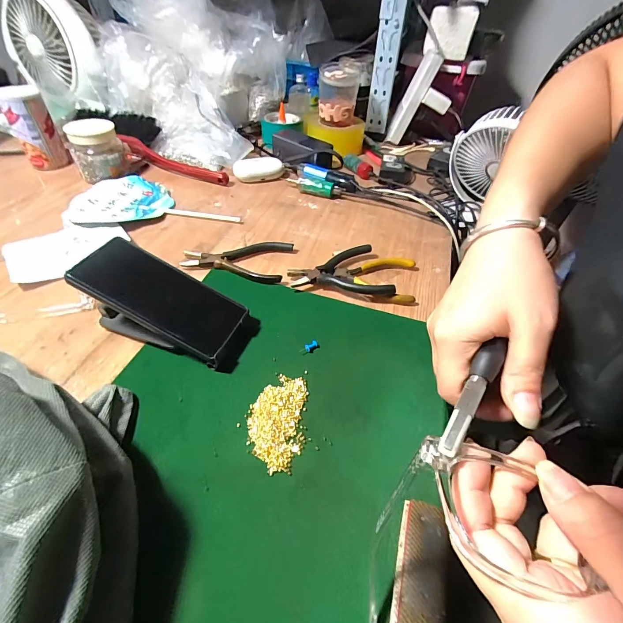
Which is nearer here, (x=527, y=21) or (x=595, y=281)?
(x=595, y=281)

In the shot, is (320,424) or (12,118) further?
(12,118)

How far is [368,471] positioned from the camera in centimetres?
27.4

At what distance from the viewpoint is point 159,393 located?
1.049 ft

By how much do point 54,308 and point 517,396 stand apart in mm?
458

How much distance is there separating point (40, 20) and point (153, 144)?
36.8 centimetres

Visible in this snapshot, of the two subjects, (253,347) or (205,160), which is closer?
(253,347)

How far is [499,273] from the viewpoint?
188mm

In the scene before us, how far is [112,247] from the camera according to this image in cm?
34.6

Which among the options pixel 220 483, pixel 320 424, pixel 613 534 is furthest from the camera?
pixel 320 424

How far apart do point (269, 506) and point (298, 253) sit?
0.32 metres

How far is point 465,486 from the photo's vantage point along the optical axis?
5.69 inches

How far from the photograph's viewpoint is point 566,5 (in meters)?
0.85

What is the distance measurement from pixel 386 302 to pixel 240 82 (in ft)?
2.15

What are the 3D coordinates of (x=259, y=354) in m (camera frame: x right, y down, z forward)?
(-0.055, 0.045, 0.350)

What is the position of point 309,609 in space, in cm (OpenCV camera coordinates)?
(-0.1, 19.4, 21.6)

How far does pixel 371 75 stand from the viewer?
2.389 ft

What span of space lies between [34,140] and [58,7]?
1.078 feet

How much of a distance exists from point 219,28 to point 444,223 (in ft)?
2.25

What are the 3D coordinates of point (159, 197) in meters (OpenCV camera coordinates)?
(-0.256, -0.193, 0.561)

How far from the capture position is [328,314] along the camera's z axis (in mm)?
394

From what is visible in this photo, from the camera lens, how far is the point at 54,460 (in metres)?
0.18

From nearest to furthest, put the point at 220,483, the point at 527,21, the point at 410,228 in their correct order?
the point at 220,483 → the point at 410,228 → the point at 527,21
